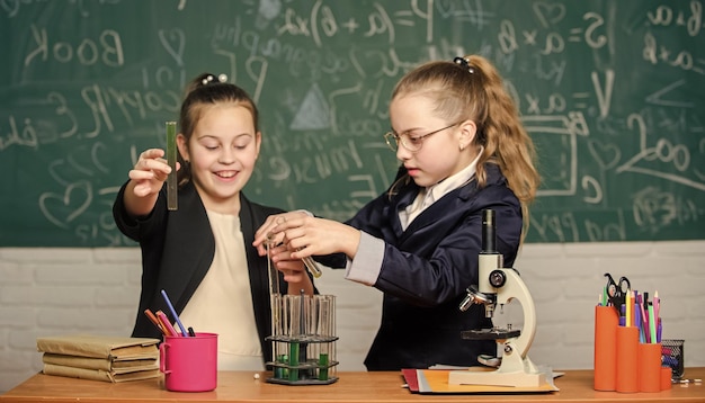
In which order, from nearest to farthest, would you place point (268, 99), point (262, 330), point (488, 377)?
point (488, 377), point (262, 330), point (268, 99)

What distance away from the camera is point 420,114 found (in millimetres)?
2295

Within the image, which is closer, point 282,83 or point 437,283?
point 437,283

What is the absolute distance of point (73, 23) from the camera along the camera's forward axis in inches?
150

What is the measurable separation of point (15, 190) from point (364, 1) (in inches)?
60.2

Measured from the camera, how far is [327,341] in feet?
6.26

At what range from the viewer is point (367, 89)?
12.4 ft

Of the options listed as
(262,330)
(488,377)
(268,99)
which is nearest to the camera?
(488,377)

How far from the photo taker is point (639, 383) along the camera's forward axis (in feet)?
6.07

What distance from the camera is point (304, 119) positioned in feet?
12.3

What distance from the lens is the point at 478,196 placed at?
225cm

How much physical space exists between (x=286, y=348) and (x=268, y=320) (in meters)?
0.42

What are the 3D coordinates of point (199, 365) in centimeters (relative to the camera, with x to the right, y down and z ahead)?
(-28, 30, 183)

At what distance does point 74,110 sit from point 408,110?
193 centimetres

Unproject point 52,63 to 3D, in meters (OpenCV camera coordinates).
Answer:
(-1.16, -0.53, 3.82)

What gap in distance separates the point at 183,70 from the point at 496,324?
4.99ft

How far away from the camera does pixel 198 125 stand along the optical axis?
245 centimetres

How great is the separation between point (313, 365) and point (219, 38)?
2152mm

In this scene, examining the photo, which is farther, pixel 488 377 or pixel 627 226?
pixel 627 226

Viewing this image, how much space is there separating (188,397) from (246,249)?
0.67m

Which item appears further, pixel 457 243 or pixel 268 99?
pixel 268 99

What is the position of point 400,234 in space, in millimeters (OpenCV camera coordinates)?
(116, 81, 2398)

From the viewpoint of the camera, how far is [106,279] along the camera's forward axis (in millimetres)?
3781
